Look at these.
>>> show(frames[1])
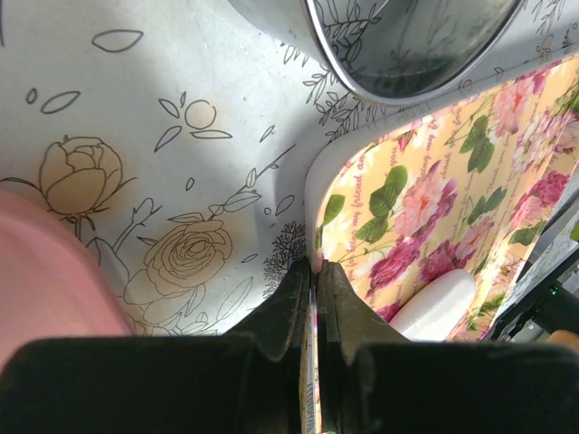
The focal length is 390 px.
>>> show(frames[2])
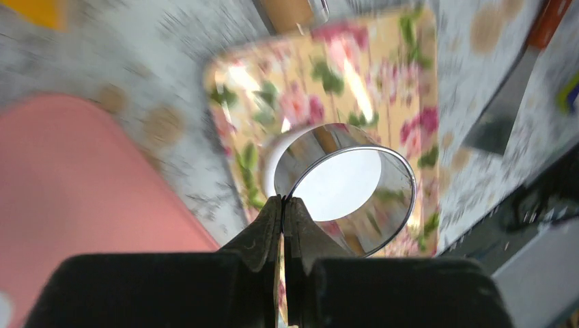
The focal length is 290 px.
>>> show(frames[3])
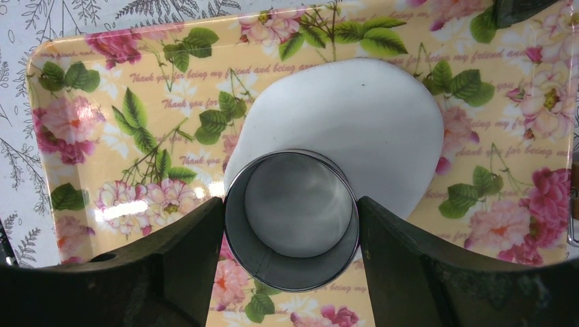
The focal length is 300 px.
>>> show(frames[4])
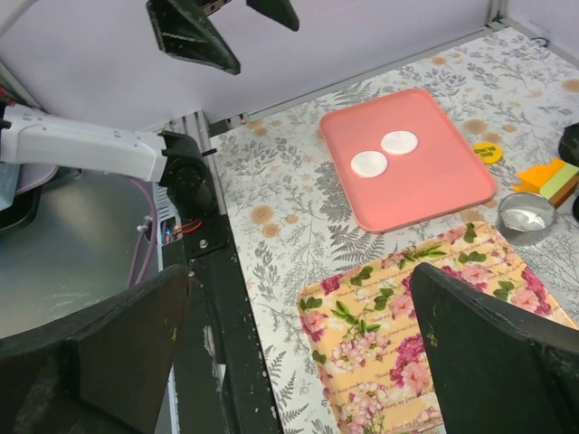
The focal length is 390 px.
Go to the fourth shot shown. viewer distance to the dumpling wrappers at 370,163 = 67.4 centimeters
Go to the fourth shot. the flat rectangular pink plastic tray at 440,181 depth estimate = 61.8 centimeters
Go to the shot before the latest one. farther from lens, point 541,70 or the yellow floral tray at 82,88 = The yellow floral tray at 82,88
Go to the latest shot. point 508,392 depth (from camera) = 7.7 centimeters
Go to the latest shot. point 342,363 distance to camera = 47.9 centimeters
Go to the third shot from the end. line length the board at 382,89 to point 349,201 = 14.4 centimeters
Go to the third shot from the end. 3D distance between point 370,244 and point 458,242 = 31.9 centimeters
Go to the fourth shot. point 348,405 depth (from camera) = 44.8 centimeters
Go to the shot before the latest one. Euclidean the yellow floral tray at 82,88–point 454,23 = 22.3 centimeters
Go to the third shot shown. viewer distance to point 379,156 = 15.8 centimeters
